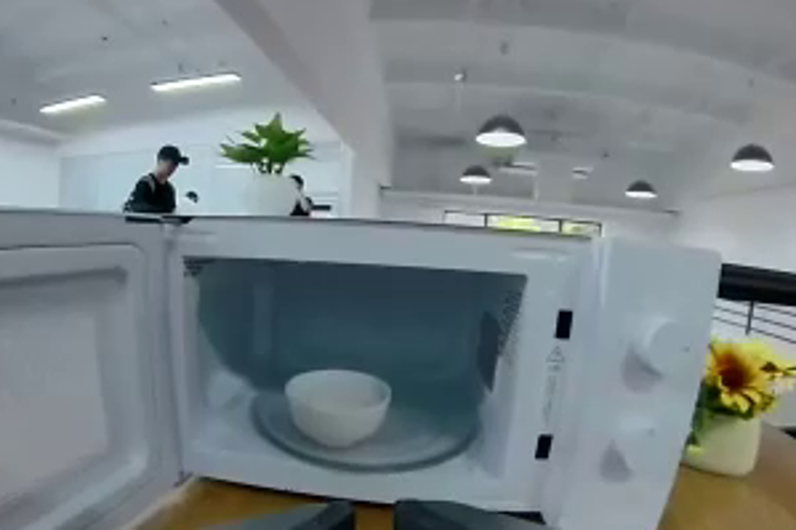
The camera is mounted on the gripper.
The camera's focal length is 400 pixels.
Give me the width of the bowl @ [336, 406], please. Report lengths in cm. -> approximately 8.9 cm
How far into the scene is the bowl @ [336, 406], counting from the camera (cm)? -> approximately 38.3 cm
